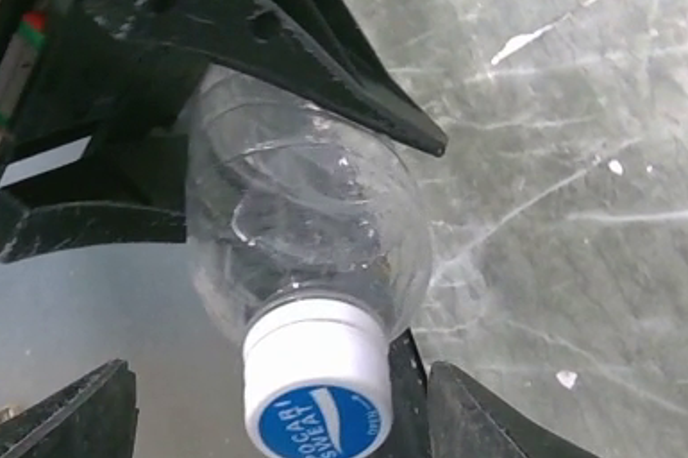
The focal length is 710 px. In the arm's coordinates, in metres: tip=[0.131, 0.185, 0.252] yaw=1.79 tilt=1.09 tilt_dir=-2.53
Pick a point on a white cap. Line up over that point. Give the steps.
White cap: at (317, 369)
Spot straight below the gripper: (279, 376)
Offset right in the image: about 0.017 m
Offset up in the image: about 0.001 m
Image right, in the arm's axes = (cos(yaw), sin(yaw)) = (cos(1.79), sin(1.79)) = (-0.217, 0.976)
Image up, in the arm's axes = (-sin(yaw), cos(yaw)) = (-0.976, -0.217)
Move = offset right * image right + offset up * image up = 0.017 * (-0.217, 0.976) + 0.001 * (-0.976, -0.217) = (-0.005, 0.016) m
Goal = tip + move = (0.131, 0.185) + (-0.005, 0.016) = (0.126, 0.201) m
Length of the move = sqrt((-0.005)^2 + 0.016^2) = 0.017 m
Lined up to begin with (within 0.02 m)? 0.017 < 0.02, so yes
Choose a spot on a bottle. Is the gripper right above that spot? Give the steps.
Bottle: at (310, 229)
Spot straight below the gripper: (279, 376)
Offset right in the image: about 0.002 m
Offset up in the image: about 0.032 m
Image right, in the arm's axes = (cos(yaw), sin(yaw)) = (cos(1.79), sin(1.79)) = (-0.217, 0.976)
Image up, in the arm's axes = (-sin(yaw), cos(yaw)) = (-0.976, -0.217)
Move = offset right * image right + offset up * image up = 0.002 * (-0.217, 0.976) + 0.032 * (-0.976, -0.217) = (-0.032, -0.005) m
Goal = tip + move = (0.131, 0.185) + (-0.032, -0.005) = (0.099, 0.180) m
Length of the move = sqrt((-0.032)^2 + (-0.005)^2) = 0.032 m
Lined up (within 0.02 m)? 0.032 >= 0.02, so no
